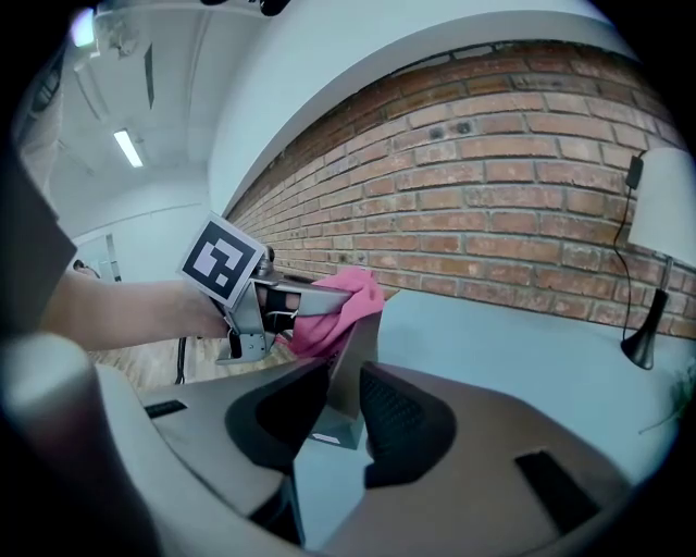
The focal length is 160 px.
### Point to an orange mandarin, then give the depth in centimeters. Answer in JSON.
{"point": null, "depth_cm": null}

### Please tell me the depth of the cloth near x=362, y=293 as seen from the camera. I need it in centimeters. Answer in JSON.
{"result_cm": 18.8}

